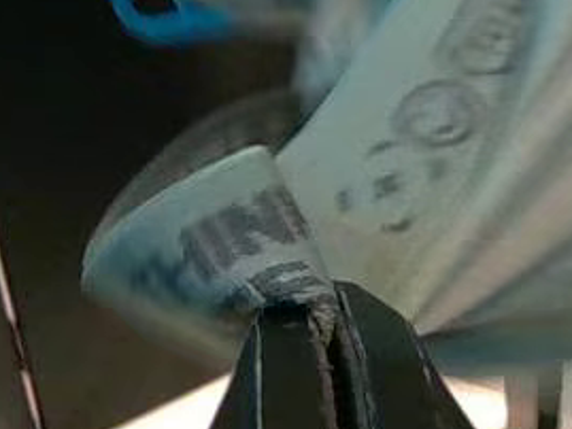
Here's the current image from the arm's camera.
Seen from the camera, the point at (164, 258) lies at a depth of four inches.
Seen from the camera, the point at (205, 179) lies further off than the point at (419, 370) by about one inch.
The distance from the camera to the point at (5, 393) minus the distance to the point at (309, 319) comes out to thirty-eight inches.
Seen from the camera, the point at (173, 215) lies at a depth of four inches.
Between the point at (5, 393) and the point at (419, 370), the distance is forty-one inches.
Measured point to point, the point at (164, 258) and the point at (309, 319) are one inch apart.
